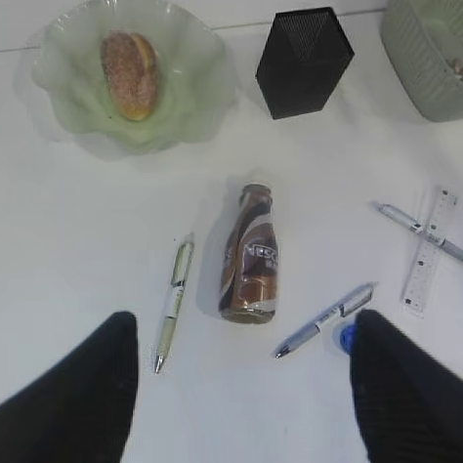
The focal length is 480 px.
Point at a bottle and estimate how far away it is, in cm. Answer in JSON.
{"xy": [250, 258], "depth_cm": 47.5}
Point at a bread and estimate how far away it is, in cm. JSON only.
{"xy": [129, 58], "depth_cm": 53.0}
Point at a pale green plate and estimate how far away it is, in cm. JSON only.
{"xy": [198, 83], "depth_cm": 59.1}
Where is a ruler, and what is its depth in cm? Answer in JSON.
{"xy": [426, 259], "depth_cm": 57.2}
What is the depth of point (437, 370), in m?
0.089
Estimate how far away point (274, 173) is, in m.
0.582
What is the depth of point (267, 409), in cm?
47.8
